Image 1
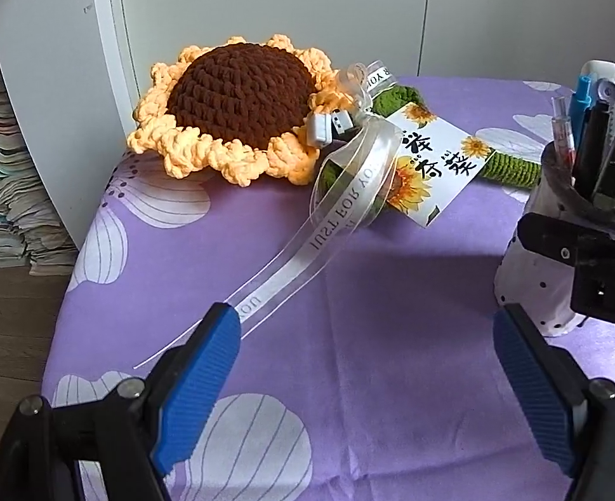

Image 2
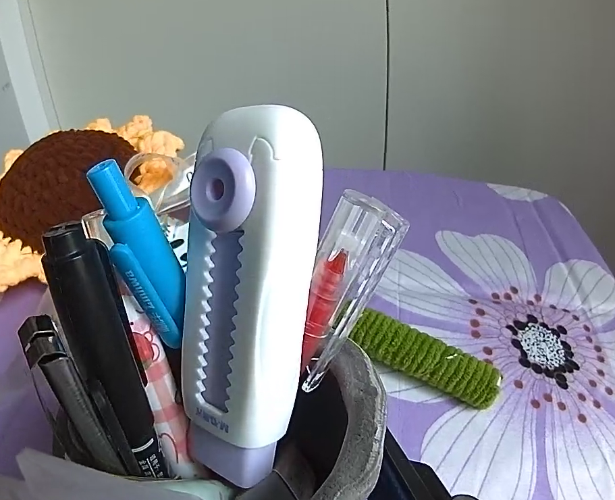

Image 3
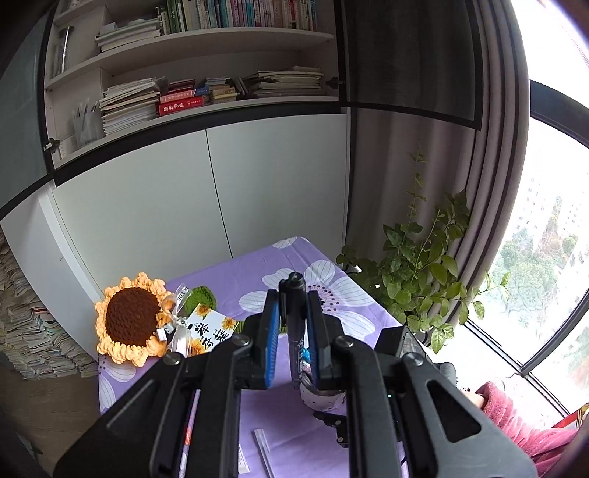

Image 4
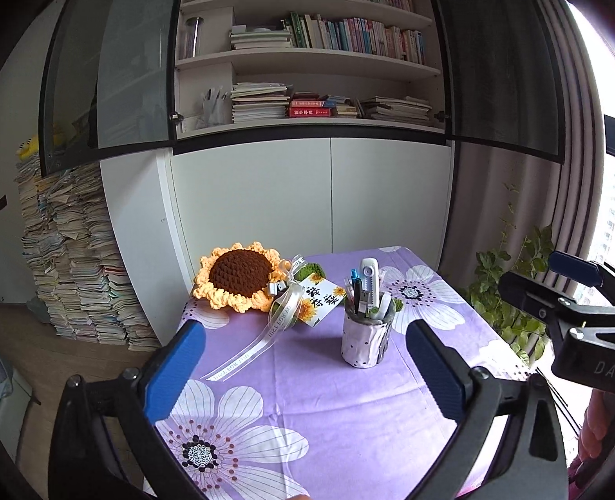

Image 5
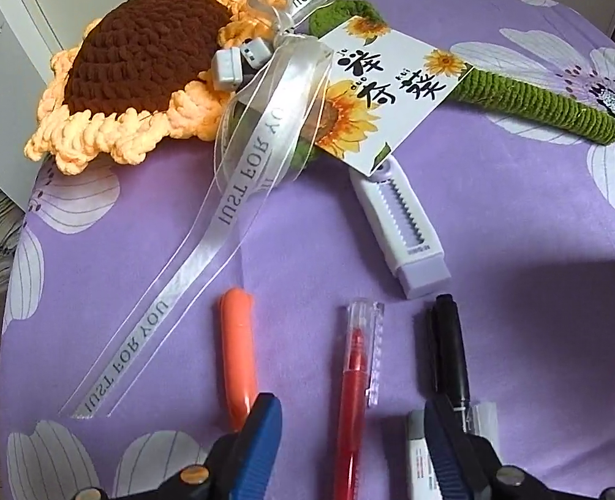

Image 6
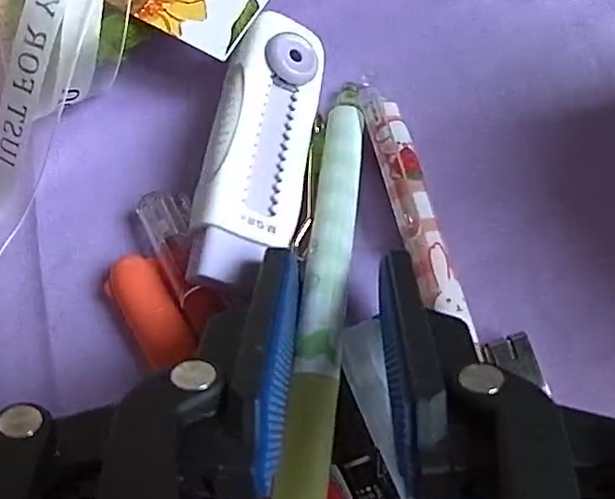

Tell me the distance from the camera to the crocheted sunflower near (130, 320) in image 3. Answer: Maybe 301 millimeters.
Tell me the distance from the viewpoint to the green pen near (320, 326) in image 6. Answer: Its depth is about 122 millimeters.
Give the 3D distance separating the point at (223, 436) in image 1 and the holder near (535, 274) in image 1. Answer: Close to 180 millimeters.
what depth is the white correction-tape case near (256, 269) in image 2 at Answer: Roughly 72 millimeters from the viewpoint.
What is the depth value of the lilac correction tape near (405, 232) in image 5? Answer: Around 159 millimeters.
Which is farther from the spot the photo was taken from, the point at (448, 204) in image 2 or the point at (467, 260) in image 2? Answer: The more distant is the point at (448, 204) in image 2.
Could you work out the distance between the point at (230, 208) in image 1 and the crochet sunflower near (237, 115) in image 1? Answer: They're about 70 millimeters apart.
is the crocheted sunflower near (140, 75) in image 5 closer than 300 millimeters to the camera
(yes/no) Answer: Yes
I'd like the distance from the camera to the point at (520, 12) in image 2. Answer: I'd say 456 millimeters.
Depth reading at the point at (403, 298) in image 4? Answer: I'd estimate 459 millimeters.
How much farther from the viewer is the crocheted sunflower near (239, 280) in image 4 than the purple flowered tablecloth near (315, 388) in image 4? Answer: The crocheted sunflower near (239, 280) in image 4 is farther by 146 millimeters.
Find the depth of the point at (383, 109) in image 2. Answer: Its depth is about 566 millimeters.
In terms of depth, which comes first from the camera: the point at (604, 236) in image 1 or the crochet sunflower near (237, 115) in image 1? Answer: Looks like the point at (604, 236) in image 1.
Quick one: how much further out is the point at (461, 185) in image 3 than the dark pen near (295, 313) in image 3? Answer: Depth difference is 436 millimeters.
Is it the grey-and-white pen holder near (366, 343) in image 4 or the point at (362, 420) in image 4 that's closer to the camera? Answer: It looks like the point at (362, 420) in image 4 is nearer.
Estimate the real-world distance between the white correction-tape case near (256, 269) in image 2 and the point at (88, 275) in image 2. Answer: About 29 millimeters.
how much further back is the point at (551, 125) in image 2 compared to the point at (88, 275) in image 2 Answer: Depth difference is 481 millimeters.
